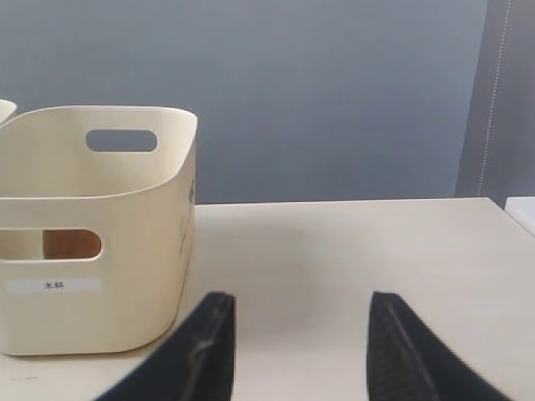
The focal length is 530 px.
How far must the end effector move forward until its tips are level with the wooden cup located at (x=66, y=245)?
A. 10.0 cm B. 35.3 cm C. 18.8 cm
B
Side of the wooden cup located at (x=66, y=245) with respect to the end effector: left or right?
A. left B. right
A
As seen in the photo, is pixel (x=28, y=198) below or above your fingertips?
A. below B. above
B
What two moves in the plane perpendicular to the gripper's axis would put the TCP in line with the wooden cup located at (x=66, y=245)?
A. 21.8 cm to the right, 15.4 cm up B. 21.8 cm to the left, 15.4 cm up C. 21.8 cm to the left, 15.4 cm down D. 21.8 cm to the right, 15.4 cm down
C
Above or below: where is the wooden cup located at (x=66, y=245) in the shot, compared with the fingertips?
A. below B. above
B
